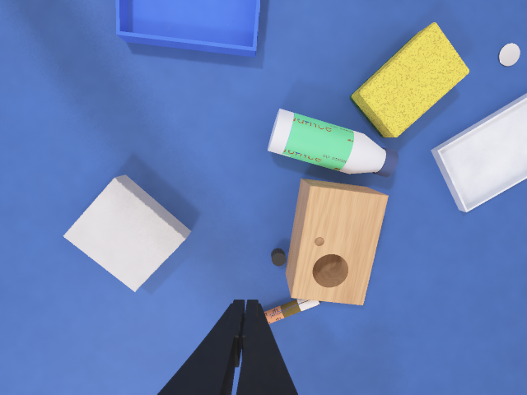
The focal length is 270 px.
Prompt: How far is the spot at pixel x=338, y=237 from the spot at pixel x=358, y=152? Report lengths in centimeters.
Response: 9

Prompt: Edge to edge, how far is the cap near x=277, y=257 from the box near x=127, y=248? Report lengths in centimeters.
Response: 10

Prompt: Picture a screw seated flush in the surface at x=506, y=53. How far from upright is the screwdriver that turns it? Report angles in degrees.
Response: 0

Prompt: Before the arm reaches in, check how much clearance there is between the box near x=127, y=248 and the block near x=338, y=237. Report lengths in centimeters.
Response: 12

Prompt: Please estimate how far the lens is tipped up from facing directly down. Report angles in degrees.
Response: 12

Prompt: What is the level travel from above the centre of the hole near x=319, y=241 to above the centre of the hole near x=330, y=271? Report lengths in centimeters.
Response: 4

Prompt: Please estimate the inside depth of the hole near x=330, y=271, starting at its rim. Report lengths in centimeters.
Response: 4

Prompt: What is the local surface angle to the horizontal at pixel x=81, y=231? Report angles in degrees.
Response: 0

